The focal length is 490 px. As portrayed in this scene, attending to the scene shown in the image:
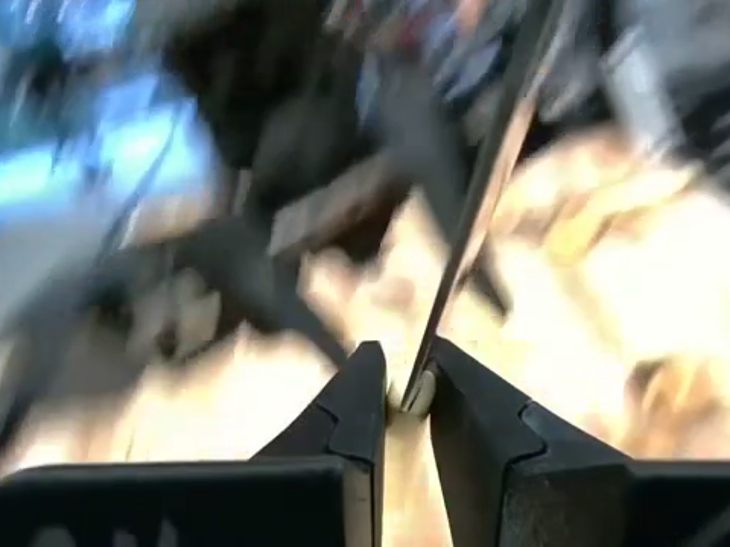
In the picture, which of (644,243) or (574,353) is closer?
(574,353)

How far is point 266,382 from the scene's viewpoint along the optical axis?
44.4cm

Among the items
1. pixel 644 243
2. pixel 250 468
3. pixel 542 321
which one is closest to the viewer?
pixel 250 468

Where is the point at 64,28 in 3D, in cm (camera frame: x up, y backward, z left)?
(152.1, -301.8, 186.1)

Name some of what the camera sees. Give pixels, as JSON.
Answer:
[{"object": "knife", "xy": [487, 181]}]

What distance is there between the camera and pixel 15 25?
3.025 meters

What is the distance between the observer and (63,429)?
46.4cm

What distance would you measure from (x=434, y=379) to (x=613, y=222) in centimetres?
46.3

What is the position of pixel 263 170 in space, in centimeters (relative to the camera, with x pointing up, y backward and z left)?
(3.8, -18.3, 3.8)

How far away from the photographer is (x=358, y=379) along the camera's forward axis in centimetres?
8.5

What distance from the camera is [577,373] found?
1.186 ft

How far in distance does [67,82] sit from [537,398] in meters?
3.702

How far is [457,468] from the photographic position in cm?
8.3

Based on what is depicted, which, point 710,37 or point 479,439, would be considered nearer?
point 479,439

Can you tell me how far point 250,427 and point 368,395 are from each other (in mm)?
358

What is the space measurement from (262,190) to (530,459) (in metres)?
0.147

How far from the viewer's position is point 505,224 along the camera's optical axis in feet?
1.767

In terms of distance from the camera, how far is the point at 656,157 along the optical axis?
56.4cm
